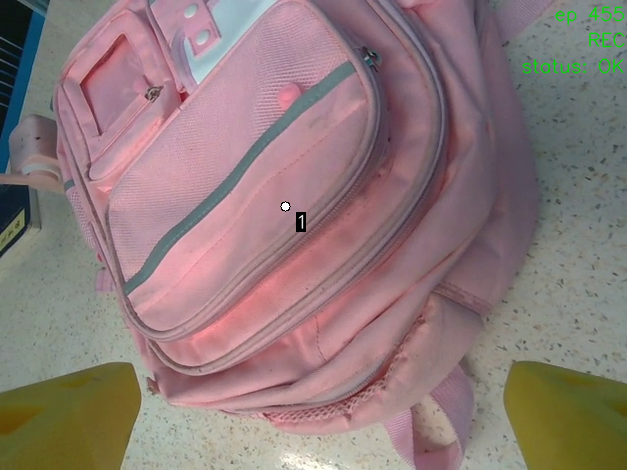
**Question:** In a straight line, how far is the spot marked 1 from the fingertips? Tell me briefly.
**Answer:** Estimated at 4.6 inches.

